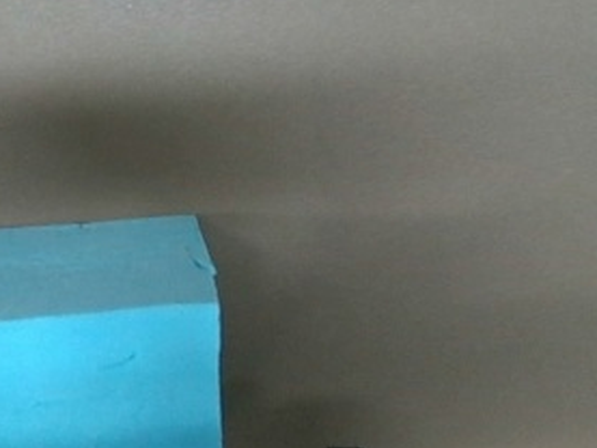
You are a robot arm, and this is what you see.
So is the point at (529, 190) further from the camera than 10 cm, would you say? yes
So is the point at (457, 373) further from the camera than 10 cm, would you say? yes
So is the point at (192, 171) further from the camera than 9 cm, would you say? yes
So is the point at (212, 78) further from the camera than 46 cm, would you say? no
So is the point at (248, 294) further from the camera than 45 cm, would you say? no
